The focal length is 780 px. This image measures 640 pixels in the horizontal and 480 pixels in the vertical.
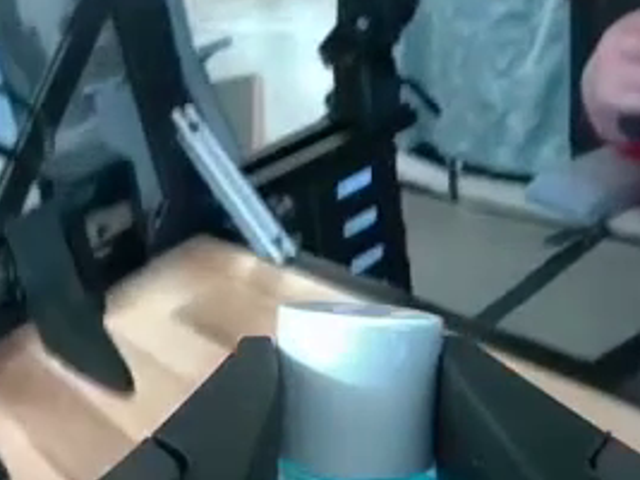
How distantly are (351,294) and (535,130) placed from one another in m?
2.268

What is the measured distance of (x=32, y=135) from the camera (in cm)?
58.0

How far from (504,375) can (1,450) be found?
1.505ft

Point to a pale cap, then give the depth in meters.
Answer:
(360, 394), 0.098 meters

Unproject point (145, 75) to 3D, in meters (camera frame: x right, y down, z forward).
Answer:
(-0.143, -0.133, 0.626)

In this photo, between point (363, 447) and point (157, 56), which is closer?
point (363, 447)

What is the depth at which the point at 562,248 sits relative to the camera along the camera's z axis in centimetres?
252.2

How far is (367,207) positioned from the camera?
83.8cm

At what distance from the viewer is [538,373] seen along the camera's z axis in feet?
1.470

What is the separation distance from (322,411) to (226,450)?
2.8 centimetres

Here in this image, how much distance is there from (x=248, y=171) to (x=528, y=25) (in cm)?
199.2

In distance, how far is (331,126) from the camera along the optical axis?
859 mm

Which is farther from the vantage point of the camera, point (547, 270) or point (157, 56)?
point (547, 270)

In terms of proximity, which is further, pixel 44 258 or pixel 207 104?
pixel 207 104

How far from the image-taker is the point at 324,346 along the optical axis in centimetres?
9.9

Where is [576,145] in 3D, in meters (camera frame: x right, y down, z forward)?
(0.829, -0.307, 2.570)

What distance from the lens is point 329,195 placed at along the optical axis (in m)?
0.805

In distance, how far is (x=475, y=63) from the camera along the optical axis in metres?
2.782
